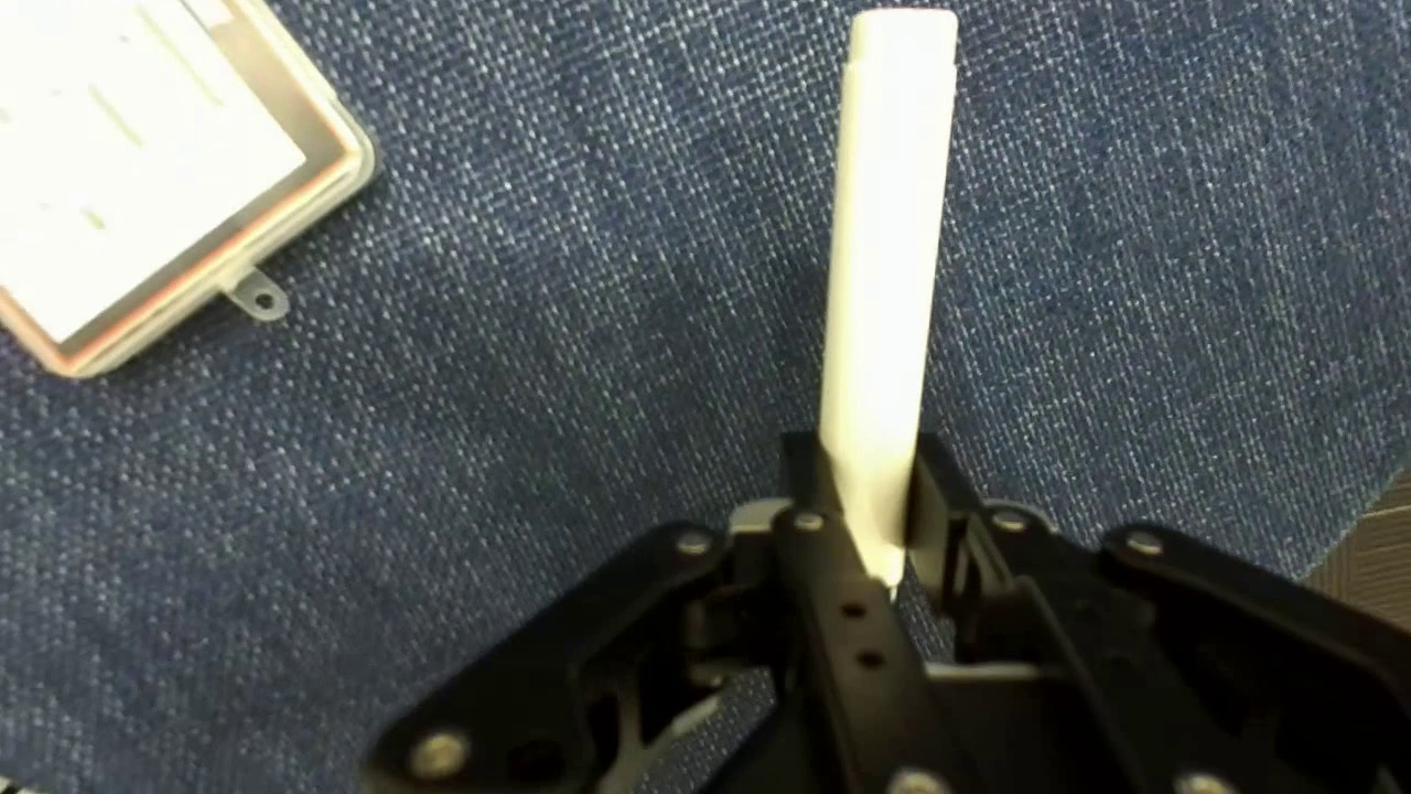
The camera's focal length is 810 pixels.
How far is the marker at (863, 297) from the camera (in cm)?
14.4
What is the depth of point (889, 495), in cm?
15.7
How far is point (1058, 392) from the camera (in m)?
0.241
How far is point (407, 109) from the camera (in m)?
0.206
